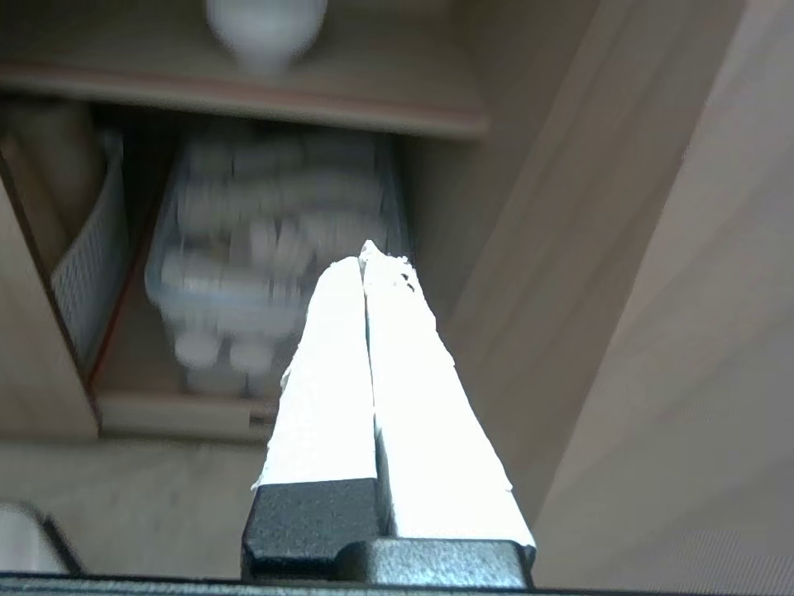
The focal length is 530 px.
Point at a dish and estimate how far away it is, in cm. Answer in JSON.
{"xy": [266, 25], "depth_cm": 45.0}
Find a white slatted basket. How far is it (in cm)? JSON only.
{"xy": [88, 265], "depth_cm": 68.4}
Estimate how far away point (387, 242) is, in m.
0.687
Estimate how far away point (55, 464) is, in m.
0.726
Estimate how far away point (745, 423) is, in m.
0.230
